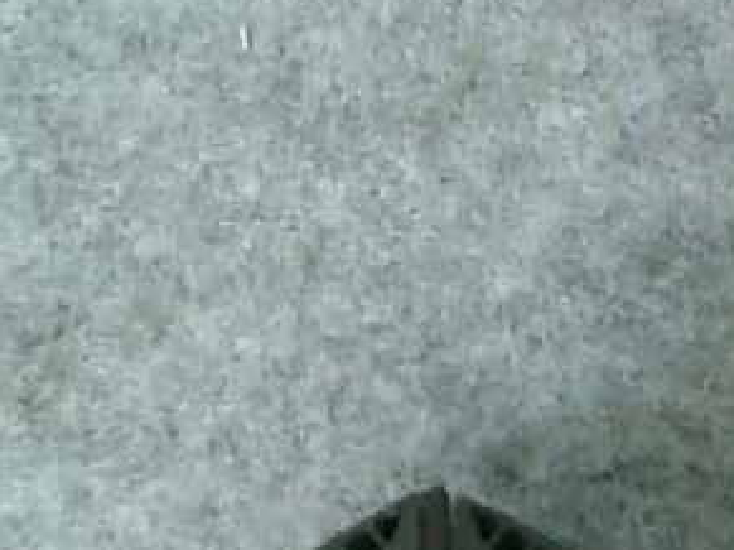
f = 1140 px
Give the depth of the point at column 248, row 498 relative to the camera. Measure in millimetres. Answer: roughly 163 millimetres
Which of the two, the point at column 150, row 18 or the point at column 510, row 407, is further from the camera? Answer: the point at column 150, row 18
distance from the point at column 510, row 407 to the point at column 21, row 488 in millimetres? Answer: roughly 70 millimetres
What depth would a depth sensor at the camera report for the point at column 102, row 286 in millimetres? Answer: roughly 177 millimetres
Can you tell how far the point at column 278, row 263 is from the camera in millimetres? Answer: roughly 175 millimetres
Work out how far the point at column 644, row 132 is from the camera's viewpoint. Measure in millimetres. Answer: roughly 174 millimetres
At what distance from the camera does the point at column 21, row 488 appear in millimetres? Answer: roughly 168 millimetres
